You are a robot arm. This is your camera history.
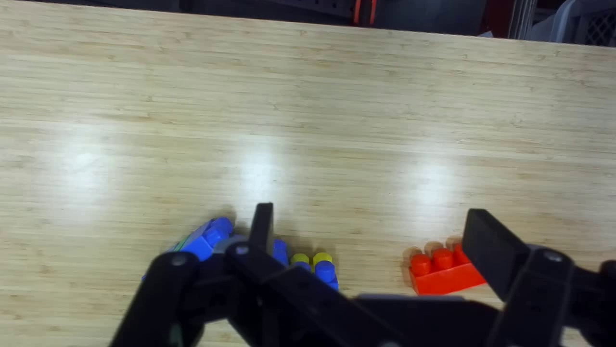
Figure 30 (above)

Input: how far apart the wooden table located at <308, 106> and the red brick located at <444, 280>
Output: The straight-line distance between the wooden table located at <308, 106> and the red brick located at <444, 280> is 11.9 inches.
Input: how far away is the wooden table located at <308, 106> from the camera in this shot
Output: From the viewpoint of this photo, the wooden table located at <308, 106> is 18.3 inches away.
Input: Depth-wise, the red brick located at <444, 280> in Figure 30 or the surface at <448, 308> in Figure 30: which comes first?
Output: Of the red brick located at <444, 280> in Figure 30 and the surface at <448, 308> in Figure 30, the one in front from the camera's view is the surface at <448, 308> in Figure 30.
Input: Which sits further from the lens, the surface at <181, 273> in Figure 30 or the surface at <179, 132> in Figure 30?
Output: Of the surface at <179, 132> in Figure 30 and the surface at <181, 273> in Figure 30, the one farther from the camera is the surface at <179, 132> in Figure 30.
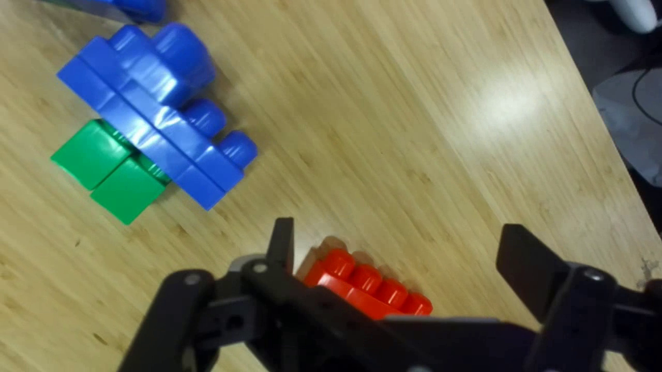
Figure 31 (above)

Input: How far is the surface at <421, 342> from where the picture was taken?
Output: Looking through the camera, the surface at <421, 342> is about 3.5 inches away.
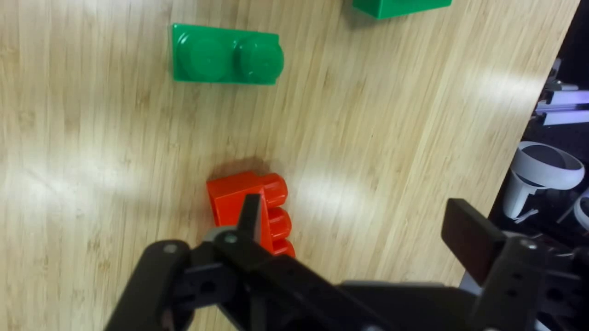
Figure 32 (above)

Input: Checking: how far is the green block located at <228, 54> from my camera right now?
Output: From where the picture was taken, the green block located at <228, 54> is about 7.3 inches away.
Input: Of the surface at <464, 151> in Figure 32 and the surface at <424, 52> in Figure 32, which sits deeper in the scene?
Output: Of the pair the surface at <464, 151> in Figure 32 and the surface at <424, 52> in Figure 32, the one farther out is the surface at <464, 151> in Figure 32.
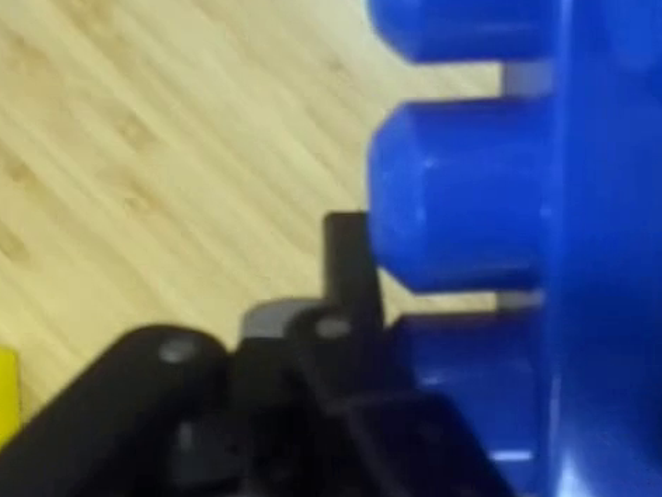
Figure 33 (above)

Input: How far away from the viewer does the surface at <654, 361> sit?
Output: The surface at <654, 361> is at a depth of 5.0 inches.
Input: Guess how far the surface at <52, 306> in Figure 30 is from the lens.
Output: The camera is separated from the surface at <52, 306> in Figure 30 by 20.2 inches.
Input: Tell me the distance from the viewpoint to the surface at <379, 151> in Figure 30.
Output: From where the picture was taken, the surface at <379, 151> in Figure 30 is about 19.0 inches away.
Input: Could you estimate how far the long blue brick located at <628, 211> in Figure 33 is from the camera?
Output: The estimated depth of the long blue brick located at <628, 211> in Figure 33 from the camera is 4.7 inches.
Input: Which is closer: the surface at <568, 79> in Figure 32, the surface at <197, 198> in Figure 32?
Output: Between the surface at <568, 79> in Figure 32 and the surface at <197, 198> in Figure 32, the one that comes first in depth is the surface at <197, 198> in Figure 32.
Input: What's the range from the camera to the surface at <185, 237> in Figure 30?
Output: Seen from the camera, the surface at <185, 237> in Figure 30 lies at a depth of 19.5 inches.
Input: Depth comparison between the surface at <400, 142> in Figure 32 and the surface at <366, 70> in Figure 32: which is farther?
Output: Checking the surface at <400, 142> in Figure 32 against the surface at <366, 70> in Figure 32, the farther from the camera turns out to be the surface at <400, 142> in Figure 32.
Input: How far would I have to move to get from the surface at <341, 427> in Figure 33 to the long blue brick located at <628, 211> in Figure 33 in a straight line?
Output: A string stretched from the surface at <341, 427> in Figure 33 to the long blue brick located at <628, 211> in Figure 33 would measure 1.7 inches.
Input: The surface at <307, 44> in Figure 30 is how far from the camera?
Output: The surface at <307, 44> in Figure 30 appears at a camera distance of 17.7 inches.
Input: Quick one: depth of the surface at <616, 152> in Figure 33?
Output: From the lens, the surface at <616, 152> in Figure 33 is about 4.5 inches away.
